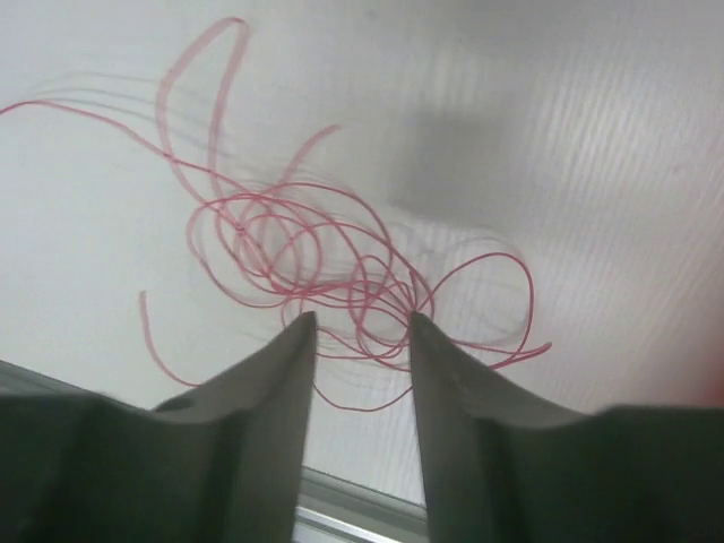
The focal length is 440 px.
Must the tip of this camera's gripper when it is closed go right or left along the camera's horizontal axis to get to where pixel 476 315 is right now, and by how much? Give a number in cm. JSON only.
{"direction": "right", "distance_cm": 5.6}

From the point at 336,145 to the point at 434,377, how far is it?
5.69 inches

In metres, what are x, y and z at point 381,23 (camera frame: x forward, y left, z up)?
(0.187, -0.006, 0.102)

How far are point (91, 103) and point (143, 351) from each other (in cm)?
15.3

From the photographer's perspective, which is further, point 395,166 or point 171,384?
point 171,384

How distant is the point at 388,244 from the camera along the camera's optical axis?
0.723 ft

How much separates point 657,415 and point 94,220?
294 millimetres

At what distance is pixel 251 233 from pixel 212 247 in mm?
28

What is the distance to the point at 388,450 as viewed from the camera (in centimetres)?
27.1

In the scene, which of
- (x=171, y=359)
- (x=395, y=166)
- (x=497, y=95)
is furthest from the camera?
(x=171, y=359)

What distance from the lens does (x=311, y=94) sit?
0.668ft

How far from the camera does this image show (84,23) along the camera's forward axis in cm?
21.7

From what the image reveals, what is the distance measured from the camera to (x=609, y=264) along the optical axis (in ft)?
0.651

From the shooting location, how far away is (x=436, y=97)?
192mm

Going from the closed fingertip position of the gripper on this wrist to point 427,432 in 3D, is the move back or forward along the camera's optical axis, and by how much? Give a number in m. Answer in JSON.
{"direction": "back", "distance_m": 0.044}

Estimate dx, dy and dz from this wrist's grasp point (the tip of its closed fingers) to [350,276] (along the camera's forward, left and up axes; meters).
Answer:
(0.083, 0.008, 0.013)

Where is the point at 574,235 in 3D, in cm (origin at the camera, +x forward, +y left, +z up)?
(19.8, -9.2, 1.4)

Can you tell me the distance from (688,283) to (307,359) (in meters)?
0.175

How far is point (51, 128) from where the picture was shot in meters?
0.244

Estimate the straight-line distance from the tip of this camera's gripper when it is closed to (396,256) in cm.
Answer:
7.7

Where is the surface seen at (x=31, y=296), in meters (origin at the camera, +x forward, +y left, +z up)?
(0.296, 0.230, -0.022)

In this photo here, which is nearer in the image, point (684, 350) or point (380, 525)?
point (684, 350)

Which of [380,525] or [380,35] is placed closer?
[380,35]

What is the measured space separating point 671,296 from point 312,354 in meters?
0.166

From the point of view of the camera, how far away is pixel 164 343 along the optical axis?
28.2cm

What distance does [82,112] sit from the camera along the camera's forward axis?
0.773 feet

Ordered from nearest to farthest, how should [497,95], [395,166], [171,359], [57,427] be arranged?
1. [57,427]
2. [497,95]
3. [395,166]
4. [171,359]
